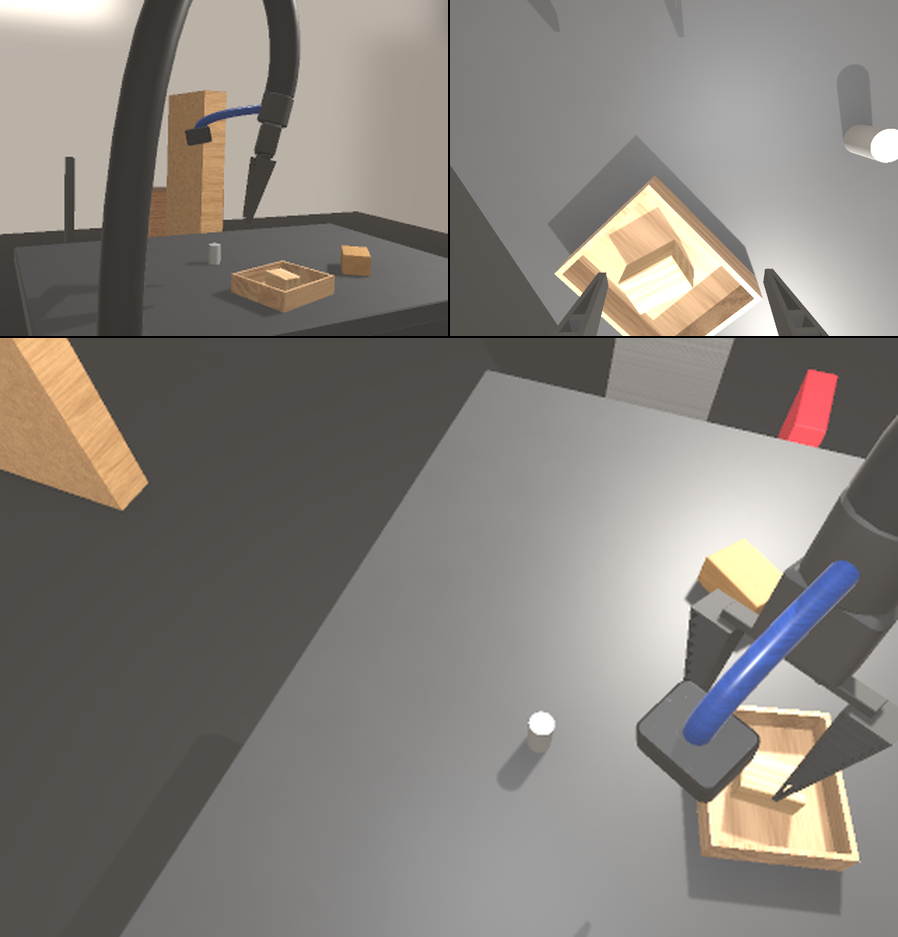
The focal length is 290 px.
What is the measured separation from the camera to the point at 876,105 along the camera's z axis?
0.659ft

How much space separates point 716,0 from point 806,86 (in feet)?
0.281

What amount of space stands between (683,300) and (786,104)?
17.9cm

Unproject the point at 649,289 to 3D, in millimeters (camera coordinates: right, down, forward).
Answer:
(-18, 90, 214)

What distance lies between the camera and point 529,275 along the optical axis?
0.843 feet

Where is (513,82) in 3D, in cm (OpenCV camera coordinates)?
(-12.0, -6.5, 22.1)

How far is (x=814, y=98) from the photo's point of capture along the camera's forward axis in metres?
0.204

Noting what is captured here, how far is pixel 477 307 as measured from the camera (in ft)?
4.558

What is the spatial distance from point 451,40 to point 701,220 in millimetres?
232

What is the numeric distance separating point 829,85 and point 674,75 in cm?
11.1

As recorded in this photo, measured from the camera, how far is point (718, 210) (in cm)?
22.8

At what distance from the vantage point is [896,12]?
0.188 metres

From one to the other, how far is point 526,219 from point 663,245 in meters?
0.117

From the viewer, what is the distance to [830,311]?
0.238 metres

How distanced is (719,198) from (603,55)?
13.8 cm

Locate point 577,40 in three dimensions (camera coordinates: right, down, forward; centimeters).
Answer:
(-6.9, -9.2, 21.1)

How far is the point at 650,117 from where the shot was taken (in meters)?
0.217

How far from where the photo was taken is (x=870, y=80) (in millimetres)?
198
